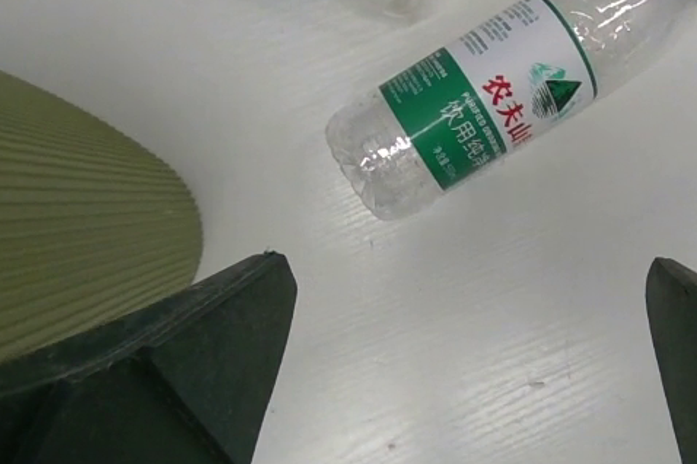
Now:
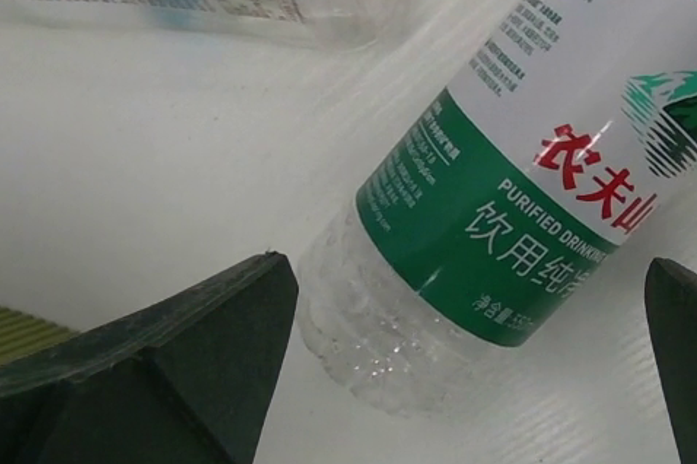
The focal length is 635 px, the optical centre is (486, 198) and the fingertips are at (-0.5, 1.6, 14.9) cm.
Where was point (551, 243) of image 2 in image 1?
[478, 130]
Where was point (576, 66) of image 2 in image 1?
[513, 51]
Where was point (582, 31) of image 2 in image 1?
[519, 37]
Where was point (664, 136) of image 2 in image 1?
[542, 95]
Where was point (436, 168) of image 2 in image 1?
[433, 79]
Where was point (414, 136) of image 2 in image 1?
[422, 64]
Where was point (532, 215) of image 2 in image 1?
[474, 112]
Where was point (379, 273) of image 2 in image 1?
[390, 122]
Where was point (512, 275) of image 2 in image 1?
[455, 140]
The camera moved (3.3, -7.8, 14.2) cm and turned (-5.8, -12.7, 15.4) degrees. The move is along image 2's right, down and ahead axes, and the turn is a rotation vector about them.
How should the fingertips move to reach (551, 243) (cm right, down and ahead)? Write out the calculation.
Match in image 1: (478, 130)
Lens distortion: small
Without the rotation = (478, 130) rotated by (5.8, 12.7, -15.4) degrees = (593, 48)
Disparity in y = 48 - 243 = -195 px
Pixels from centre = 48 - 198 = -150 px
Depth = (focal length · move down - pixels from centre · move ahead) / disparity = (635 · (-7.8) - (-150) · 14.2) / (-195) = (-4953 - (-2130)) / (-195) = -2823 / (-195) = 14.5 cm
Right of the camera = (x - centre x) · depth / focal length = (551 - 486) · 14.5 / 635 = 1.5 cm
Down from the camera = (y - centre y) · depth / focal length = (243 - 198) · 14.5 / 635 = 1.0 cm
From the fingertips = (right, down, depth) - fingertips = (1.5, 1.0, 14.5) - (-0.5, 1.6, 14.9) = (2.0, -0.6, -0.4) cm
Between the fingers? yes
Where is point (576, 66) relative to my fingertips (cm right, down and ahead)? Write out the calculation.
Match in image 1: (513, 51)
Lens distortion: small
Without the rotation = (513, 51) rotated by (5.8, 12.7, -15.4) degrees = (607, -45)
Disparity in y = -45 - 66 = -111 px
Pixels from centre = -45 - 198 = -243 px
Depth = (focal length · move down - pixels from centre · move ahead) / disparity = (635 · (-7.8) - (-243) · 14.2) / (-111) = (-4953 - (-3450.6)) / (-111) = -1502.4 / (-111) = 13.5 cm
Right of the camera = (x - centre x) · depth / focal length = (576 - 486) · 13.5 / 635 = 1.9 cm
Down from the camera = (y - centre y) · depth / focal length = (66 - 198) · 13.5 / 635 = -2.8 cm
From the fingertips = (right, down, depth) - fingertips = (1.9, -2.8, 13.5) - (-0.5, 1.6, 14.9) = (2.4, -4.4, -1.4) cm
Between the fingers? no
